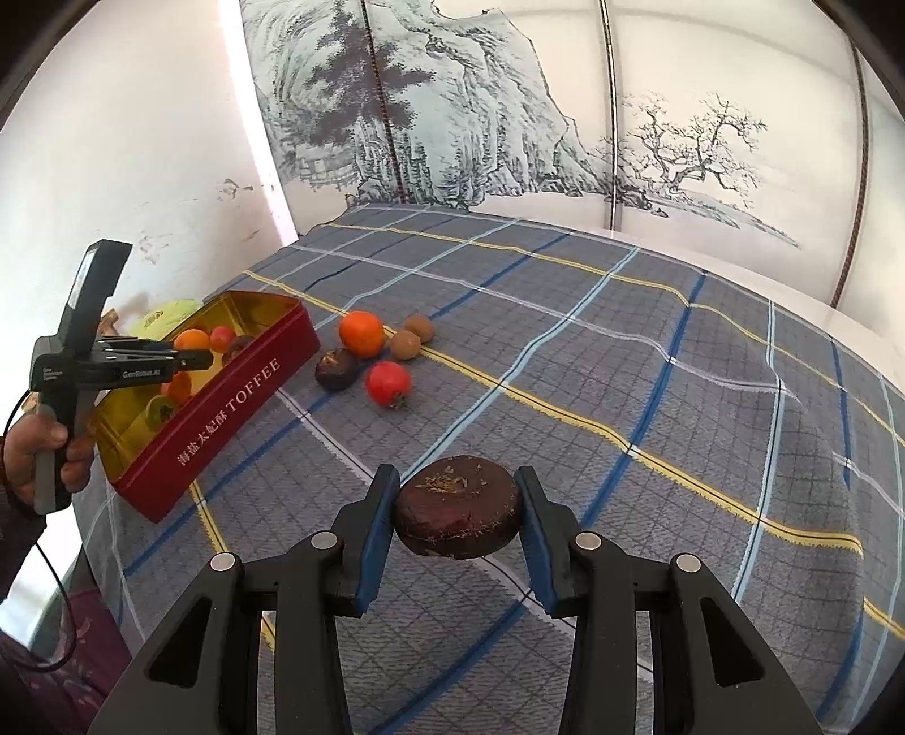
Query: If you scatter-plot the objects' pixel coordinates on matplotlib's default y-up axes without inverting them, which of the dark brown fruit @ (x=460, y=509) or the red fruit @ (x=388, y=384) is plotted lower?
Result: the red fruit
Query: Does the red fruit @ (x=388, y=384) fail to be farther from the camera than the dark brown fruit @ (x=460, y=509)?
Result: no
